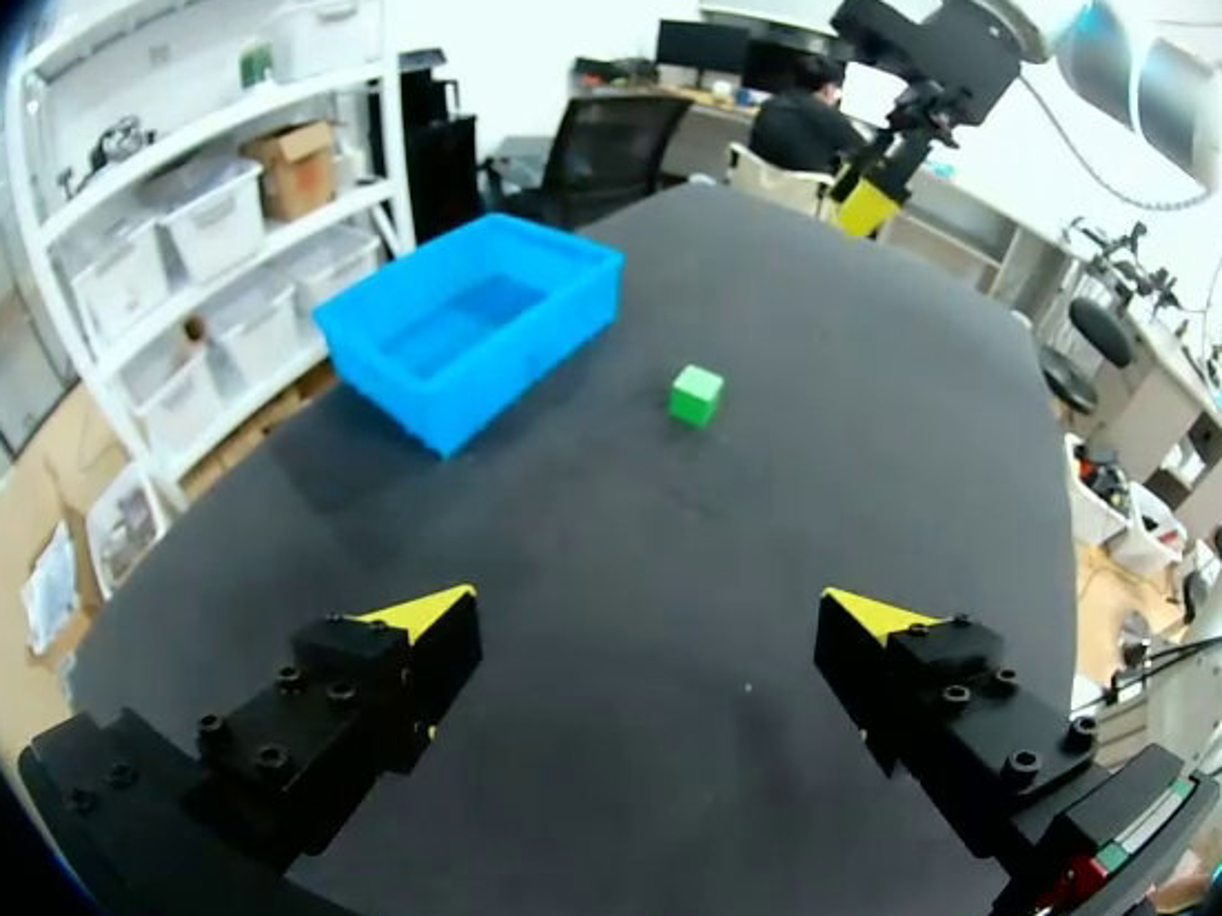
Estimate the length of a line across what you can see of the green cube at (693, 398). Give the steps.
Actual size ≈ 4.2 cm
Edge pixels: (684, 422), (705, 371)
Size in pixels = √((705 − 684)² + (422 − 371)²) = 55 px
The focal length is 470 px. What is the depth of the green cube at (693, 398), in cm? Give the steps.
Depth = focal length × actual size / size in pixels = 470 × 4.2 / 55 = 35.9 cm
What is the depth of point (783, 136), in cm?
150.9
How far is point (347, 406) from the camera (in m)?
0.332
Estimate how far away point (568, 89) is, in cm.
208.7
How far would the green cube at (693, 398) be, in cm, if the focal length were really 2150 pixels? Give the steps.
Depth = focal length × actual size / size in pixels = 2150 × 4.2 / 55 = 164.2 cm
